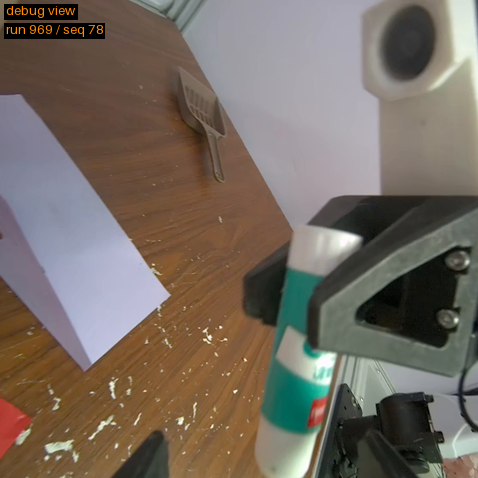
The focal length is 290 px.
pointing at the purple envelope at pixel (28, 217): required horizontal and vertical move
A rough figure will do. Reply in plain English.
Lining the jaws up with the purple envelope at pixel (28, 217) requires a translation of 19 centimeters to the left and 2 centimeters up.
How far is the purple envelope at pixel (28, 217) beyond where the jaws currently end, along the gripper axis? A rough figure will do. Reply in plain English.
Moving straight along its axis, the tool tip reaches the level of the purple envelope at pixel (28, 217) after 17 centimeters.
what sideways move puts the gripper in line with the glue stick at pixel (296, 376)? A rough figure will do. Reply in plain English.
Seen from the wrist camera, the glue stick at pixel (296, 376) is offset from the fingertips by 1 centimeter to the right.
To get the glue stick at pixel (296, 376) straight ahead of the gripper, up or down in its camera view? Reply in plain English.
In the camera picture, the vertical way to aim at the glue stick at pixel (296, 376) is up.
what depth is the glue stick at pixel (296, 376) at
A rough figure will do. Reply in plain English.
In this image, the depth of the glue stick at pixel (296, 376) is roughly 9 centimeters.
